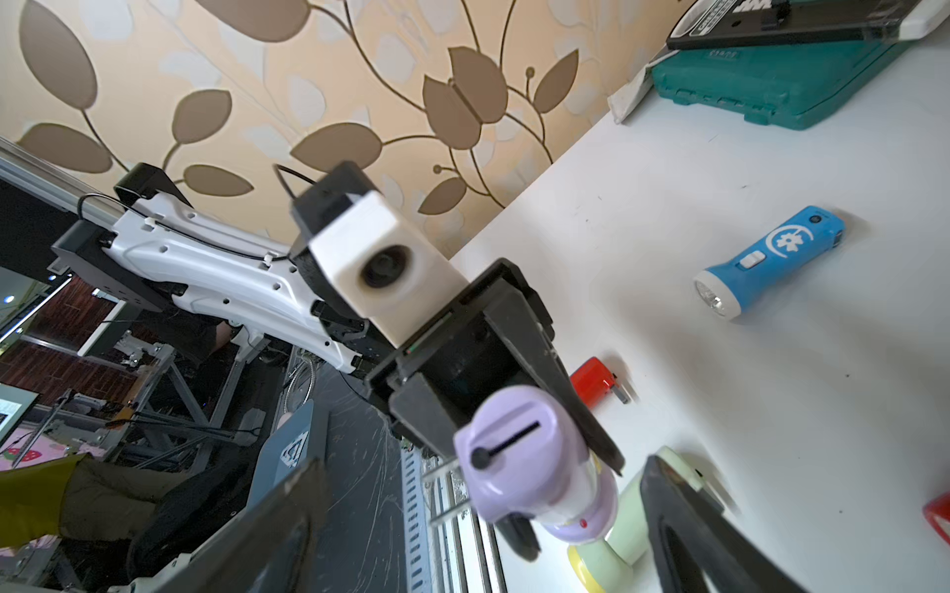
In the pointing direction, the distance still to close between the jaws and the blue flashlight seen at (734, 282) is 8.2 in.
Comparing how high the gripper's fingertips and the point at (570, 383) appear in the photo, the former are lower.
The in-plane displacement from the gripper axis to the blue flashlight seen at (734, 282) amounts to 8.7 in to the right and 1.5 in down.
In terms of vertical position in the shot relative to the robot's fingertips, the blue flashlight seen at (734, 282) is further up.
